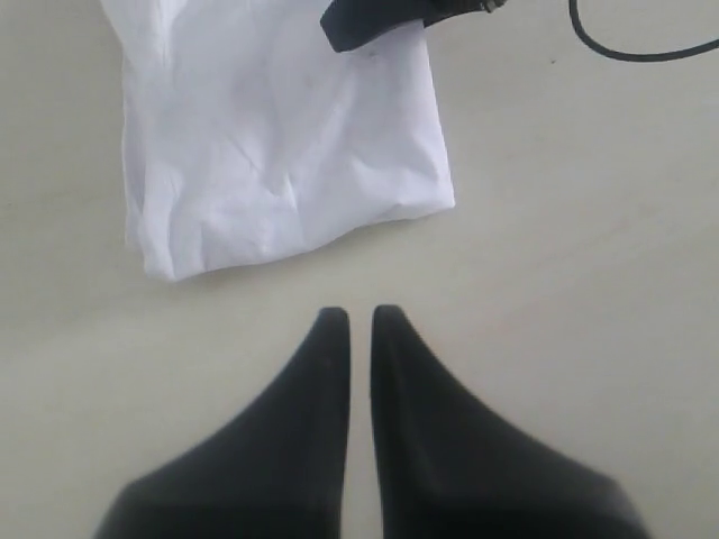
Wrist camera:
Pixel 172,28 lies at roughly 0.428 m from the camera.
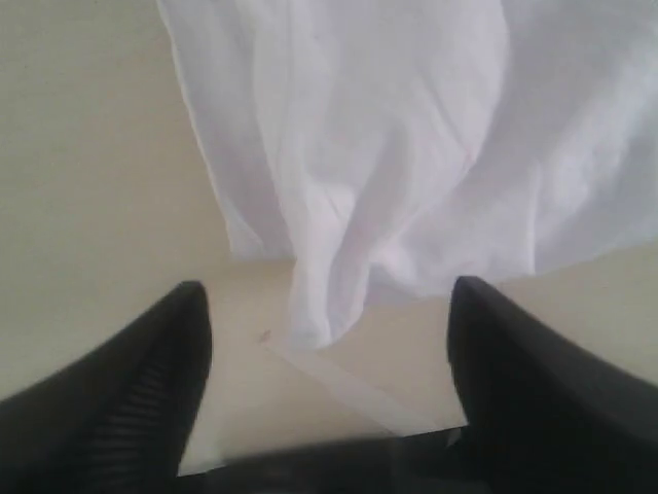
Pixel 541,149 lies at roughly 0.211 m from the camera.
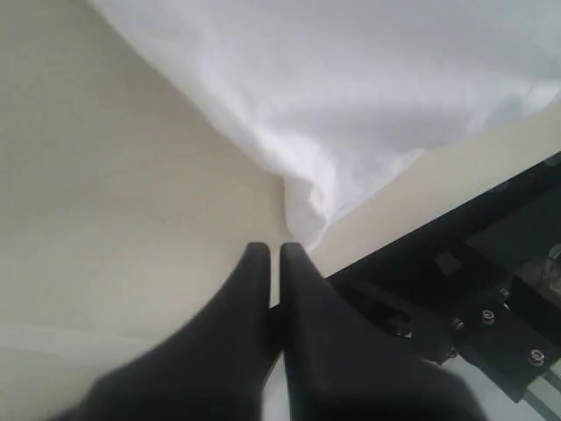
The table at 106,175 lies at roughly 0.170 m from the camera.
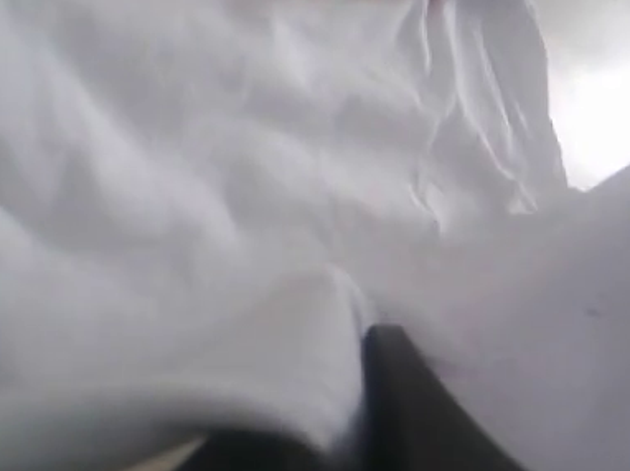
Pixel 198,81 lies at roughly 0.258 m from the camera.
